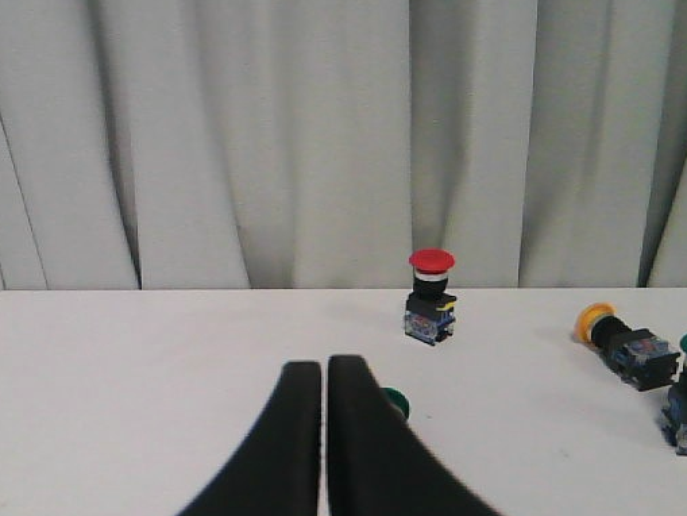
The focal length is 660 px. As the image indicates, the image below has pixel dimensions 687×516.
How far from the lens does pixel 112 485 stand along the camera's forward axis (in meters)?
0.42

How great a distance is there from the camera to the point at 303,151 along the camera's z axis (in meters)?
0.63

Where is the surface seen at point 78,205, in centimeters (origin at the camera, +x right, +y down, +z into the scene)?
(-26.3, -5.2, 65.8)

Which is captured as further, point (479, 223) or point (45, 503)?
point (479, 223)

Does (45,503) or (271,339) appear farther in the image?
(271,339)

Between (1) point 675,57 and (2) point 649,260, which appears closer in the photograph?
(1) point 675,57

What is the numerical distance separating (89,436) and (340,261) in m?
0.30

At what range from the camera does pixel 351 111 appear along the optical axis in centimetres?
60.5

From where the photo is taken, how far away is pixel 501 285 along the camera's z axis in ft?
2.25

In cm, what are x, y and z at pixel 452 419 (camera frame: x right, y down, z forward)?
(7.9, 11.6, 48.2)

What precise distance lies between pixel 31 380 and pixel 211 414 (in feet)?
0.54

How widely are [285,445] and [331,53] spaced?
0.54 meters

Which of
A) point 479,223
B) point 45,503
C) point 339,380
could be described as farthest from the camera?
point 479,223

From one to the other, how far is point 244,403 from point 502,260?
0.31m

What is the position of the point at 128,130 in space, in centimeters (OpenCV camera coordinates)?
(-20.4, -12.1, 62.7)

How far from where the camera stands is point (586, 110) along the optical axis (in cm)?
60.0

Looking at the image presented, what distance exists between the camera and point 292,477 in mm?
80

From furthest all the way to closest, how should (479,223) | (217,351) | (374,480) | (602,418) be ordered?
(479,223) → (217,351) → (602,418) → (374,480)

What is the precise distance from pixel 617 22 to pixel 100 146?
1.574 ft

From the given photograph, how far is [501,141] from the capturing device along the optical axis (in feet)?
1.99

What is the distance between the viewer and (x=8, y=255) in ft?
2.27

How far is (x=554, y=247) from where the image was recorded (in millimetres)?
666

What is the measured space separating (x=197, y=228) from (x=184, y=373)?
171 mm
